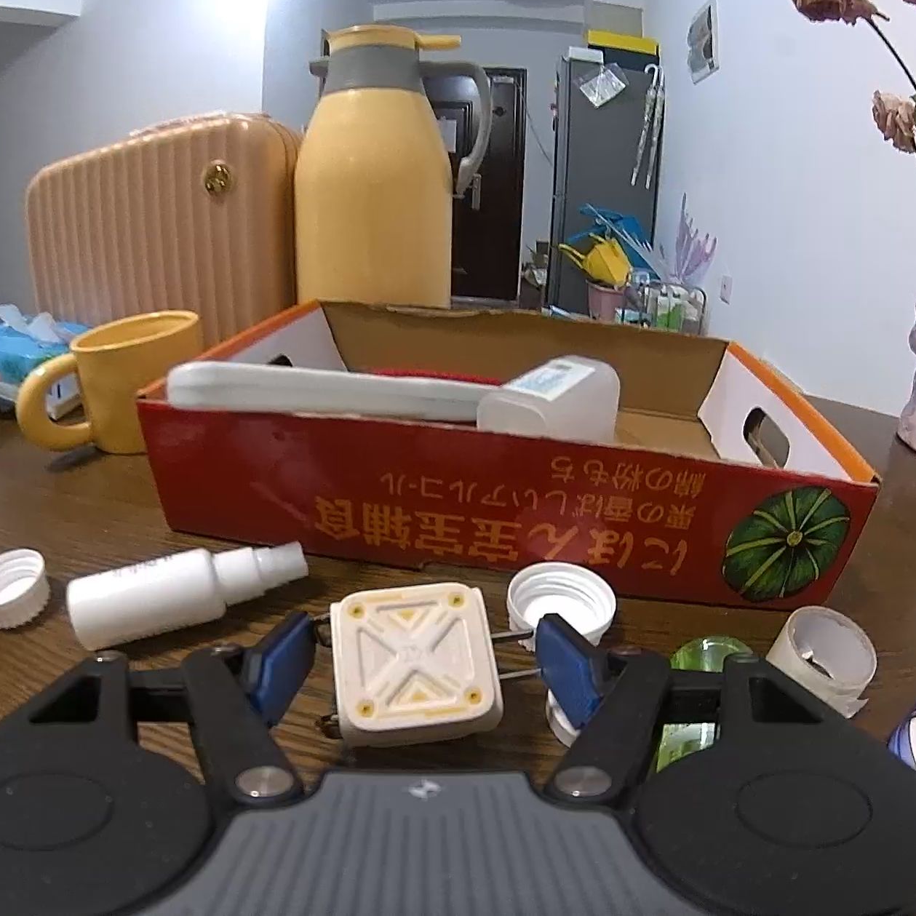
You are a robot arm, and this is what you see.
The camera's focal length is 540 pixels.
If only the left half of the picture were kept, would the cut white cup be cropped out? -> yes
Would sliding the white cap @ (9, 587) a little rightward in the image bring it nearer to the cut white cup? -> yes
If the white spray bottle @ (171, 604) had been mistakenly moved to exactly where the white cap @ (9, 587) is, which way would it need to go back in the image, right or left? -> right
